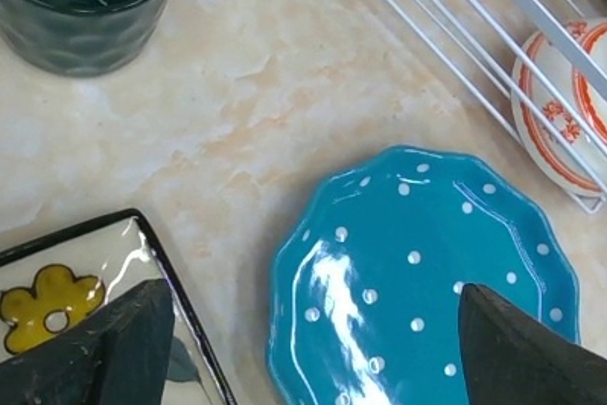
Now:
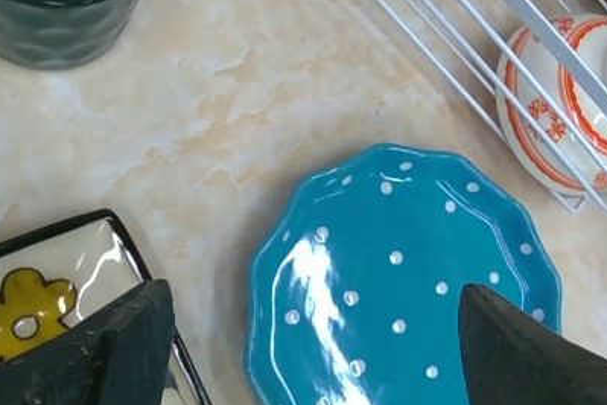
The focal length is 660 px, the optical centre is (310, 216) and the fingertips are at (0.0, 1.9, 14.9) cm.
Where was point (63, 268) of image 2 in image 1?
[91, 265]
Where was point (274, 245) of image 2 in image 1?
[293, 245]
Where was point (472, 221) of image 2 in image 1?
[489, 222]
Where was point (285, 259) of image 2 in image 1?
[305, 258]
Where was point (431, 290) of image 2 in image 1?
[449, 289]
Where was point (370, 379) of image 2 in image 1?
[389, 376]
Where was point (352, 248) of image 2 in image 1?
[370, 248]
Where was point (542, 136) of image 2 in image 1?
[557, 137]
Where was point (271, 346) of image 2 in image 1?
[292, 342]
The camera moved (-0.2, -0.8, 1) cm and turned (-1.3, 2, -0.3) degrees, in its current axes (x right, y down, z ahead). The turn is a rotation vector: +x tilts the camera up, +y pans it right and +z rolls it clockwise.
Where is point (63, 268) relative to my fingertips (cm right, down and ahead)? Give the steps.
Match in image 1: (91, 265)
Lens distortion: small
Without the rotation = (91, 265) rotated by (1.3, -2, 0.3) degrees = (65, 249)
Shift in y = 249 - 268 = -19 px
Pixels from centre = 249 - 216 = 33 px
Depth = (focal length × move down - pixels from centre × move ahead) / shift = (660 × (-0.8) - 33 × 1) / (-19) = (-528 - 33) / (-19) = -561 / (-19) = 29.5 cm
Right of the camera = (x - centre x) × depth / focal length = (63 - 310) × 29.5 / 660 = -11.0 cm
Down from the camera = (y - centre y) × depth / focal length = (268 - 216) × 29.5 / 660 = 2.3 cm
Offset = (right, down, depth) - fingertips = (-11.0, 2.3, 29.5) - (0.0, 1.9, 14.9) = (-11.0, 0.4, 14.6) cm
Would closing now pinch that exact spot? no
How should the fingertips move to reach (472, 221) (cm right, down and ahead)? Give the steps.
Match in image 1: (489, 222)
Lens distortion: small
Without the rotation = (489, 222) rotated by (1.3, -2, 0.3) degrees = (464, 208)
Shift in y = 208 - 221 = -13 px
Pixels from centre = 208 - 216 = -8 px
Depth = (focal length × move down - pixels from centre × move ahead) / shift = (660 × (-0.8) - (-8) × 1) / (-13) = (-528 - (-8)) / (-13) = -520 / (-13) = 40.0 cm
Right of the camera = (x - centre x) × depth / focal length = (472 - 310) × 40.0 / 660 = 9.8 cm
Down from the camera = (y - centre y) × depth / focal length = (221 - 216) × 40.0 / 660 = 0.3 cm
Offset = (right, down, depth) - fingertips = (9.8, 0.3, 40.0) - (0.0, 1.9, 14.9) = (9.8, -1.6, 25.1) cm
Would closing now pinch that exact spot? no
